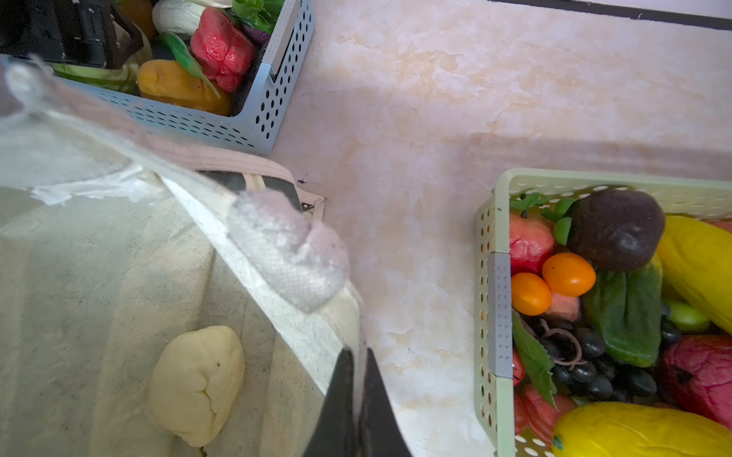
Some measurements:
The distance from the camera to point (x=323, y=57) comes out to 344 millimeters.
The distance from the camera to point (x=423, y=309) comes out to 264 millimeters.
The distance from the camera to point (x=210, y=28) comes out to 263 millimeters.
The distance from the camera to point (x=480, y=163) comes out to 295 millimeters.
The distance from the camera to point (x=493, y=432) comes out to 188 millimeters.
The distance from the camera to point (x=341, y=39) comes out to 349 millimeters.
From where the picture was taken, point (x=568, y=69) is about 314 millimeters away.
